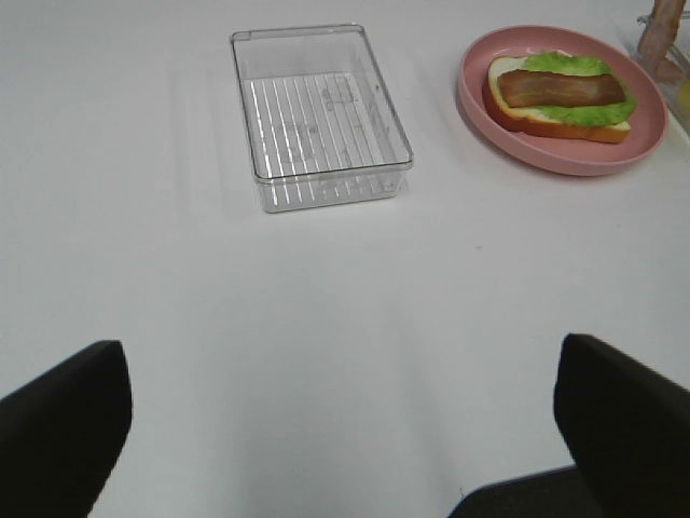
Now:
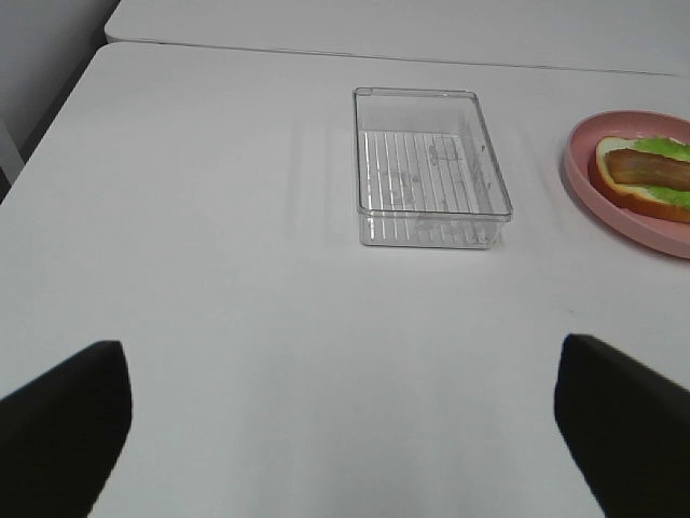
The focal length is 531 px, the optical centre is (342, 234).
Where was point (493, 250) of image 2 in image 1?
[399, 197]
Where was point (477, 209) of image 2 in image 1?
[379, 156]
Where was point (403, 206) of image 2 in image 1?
[304, 164]
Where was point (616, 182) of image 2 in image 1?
[510, 107]
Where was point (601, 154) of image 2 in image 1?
[493, 78]
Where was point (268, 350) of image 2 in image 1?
[182, 348]
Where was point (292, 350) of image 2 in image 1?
[208, 343]
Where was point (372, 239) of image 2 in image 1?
[276, 205]
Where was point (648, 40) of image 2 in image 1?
out of view
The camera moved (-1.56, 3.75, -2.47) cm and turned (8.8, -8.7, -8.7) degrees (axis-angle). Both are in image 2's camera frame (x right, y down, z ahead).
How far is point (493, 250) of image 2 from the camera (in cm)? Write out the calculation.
Same point in image 1: (399, 197)
Lens distortion: small
Without the rotation = (399, 197) rotated by (-8.8, 8.7, 8.7) degrees = (482, 294)
Shift in y = 294 - 250 = 44 px
Pixels from centre = 294 - 234 = 60 px
Depth = (focal length * move down - pixels from centre * move ahead) / shift = (531 * 3.75 - 60 * (-2.47)) / 44 = (1991.25 - (-148.2)) / 44 = 2139.45 / 44 = 48.6 cm
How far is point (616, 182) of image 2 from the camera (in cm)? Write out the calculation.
Same point in image 1: (510, 107)
Lens distortion: small
Without the rotation = (510, 107) rotated by (-8.8, 8.7, 8.7) degrees = (611, 219)
Shift in y = 219 - 182 = 37 px
Pixels from centre = 219 - 234 = -15 px
Depth = (focal length * move down - pixels from centre * move ahead) / shift = (531 * 3.75 - (-15) * (-2.47)) / 37 = (1991.25 - 37.05) / 37 = 1954.2 / 37 = 52.8 cm
